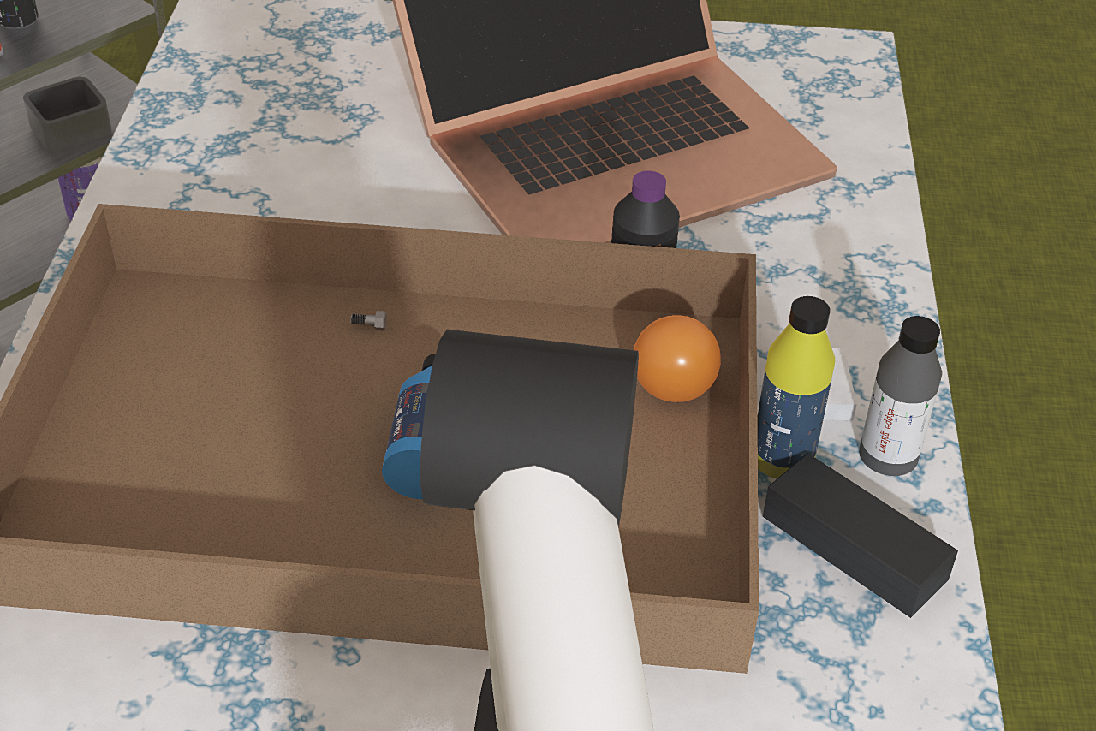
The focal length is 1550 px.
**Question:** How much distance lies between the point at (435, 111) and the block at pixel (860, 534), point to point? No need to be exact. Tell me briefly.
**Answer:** ~0.7 m

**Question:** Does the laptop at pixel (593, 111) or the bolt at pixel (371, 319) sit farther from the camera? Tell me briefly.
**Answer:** I think the laptop.

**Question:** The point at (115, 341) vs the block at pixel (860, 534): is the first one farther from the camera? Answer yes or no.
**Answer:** yes

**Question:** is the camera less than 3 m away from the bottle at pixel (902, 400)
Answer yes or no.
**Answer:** yes

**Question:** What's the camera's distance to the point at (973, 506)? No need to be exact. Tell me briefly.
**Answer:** That's 2.2 m.

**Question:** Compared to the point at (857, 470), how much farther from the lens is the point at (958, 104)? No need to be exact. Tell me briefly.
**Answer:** It's 1.6 m deeper.

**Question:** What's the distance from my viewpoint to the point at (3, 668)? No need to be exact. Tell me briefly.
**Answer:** About 1.1 m.

